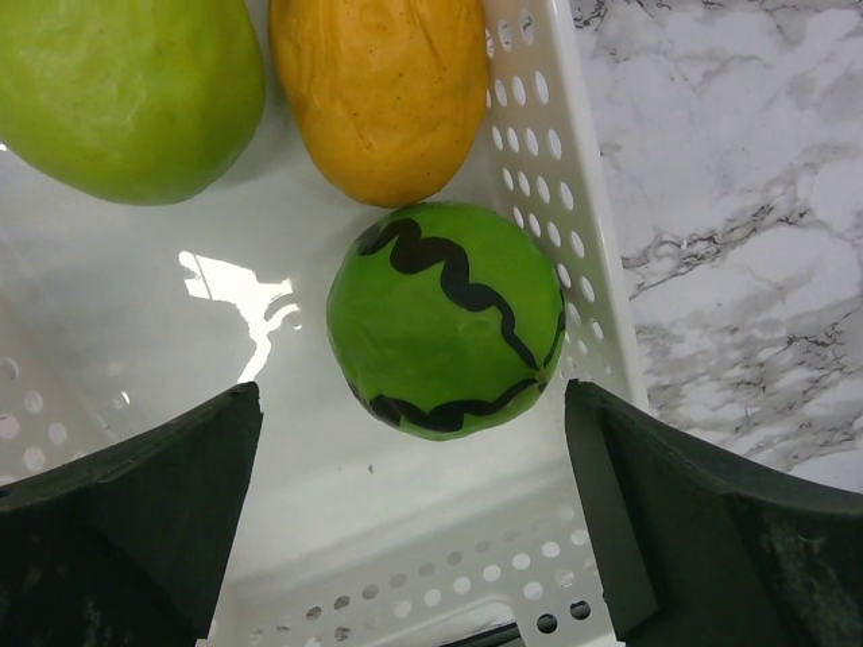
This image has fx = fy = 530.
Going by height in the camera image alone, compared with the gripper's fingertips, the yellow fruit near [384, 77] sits higher.
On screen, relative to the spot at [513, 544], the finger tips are higher.
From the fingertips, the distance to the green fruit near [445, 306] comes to 0.03 m.
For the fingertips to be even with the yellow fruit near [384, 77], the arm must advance 0.06 m.
